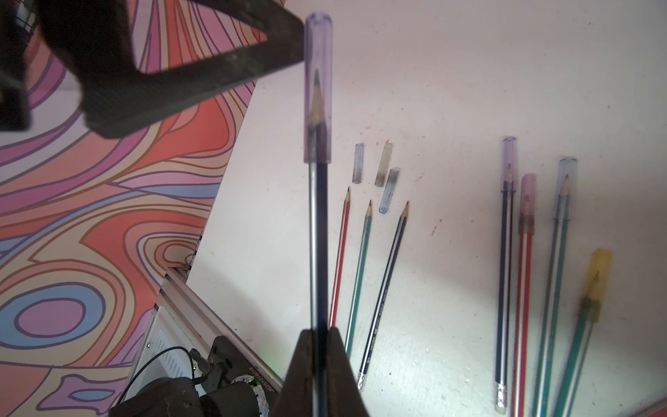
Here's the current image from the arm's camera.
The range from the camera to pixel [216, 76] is 8.1 cm.
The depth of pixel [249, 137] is 43.2 cm.
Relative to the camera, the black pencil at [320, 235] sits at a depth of 8.7 cm.
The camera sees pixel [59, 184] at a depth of 34.1 cm.
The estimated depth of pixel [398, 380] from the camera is 21.8 cm.
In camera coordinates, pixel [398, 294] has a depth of 23.6 cm.
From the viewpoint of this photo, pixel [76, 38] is 6.6 cm away.
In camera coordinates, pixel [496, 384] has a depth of 18.3 cm.
